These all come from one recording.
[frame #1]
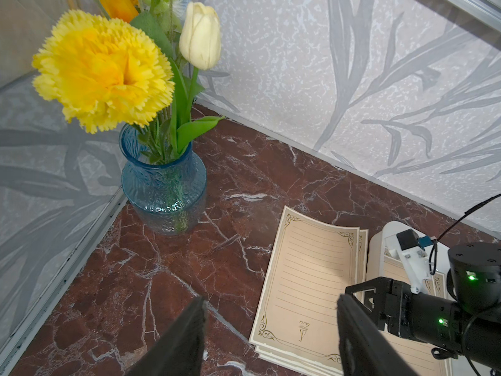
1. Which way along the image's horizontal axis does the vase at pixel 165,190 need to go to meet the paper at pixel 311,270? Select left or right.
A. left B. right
B
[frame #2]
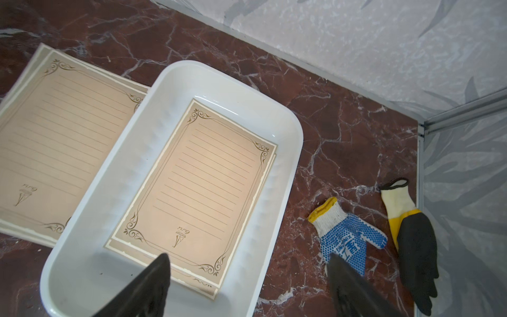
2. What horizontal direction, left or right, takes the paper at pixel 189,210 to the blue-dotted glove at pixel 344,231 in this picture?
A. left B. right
B
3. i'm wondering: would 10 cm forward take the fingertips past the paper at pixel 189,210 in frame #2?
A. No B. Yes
A
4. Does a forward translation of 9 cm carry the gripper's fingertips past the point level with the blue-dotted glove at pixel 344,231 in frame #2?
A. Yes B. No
B
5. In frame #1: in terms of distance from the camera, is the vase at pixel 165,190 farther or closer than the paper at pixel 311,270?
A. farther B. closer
B
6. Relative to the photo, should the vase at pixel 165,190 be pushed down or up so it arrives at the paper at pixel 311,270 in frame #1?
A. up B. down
B
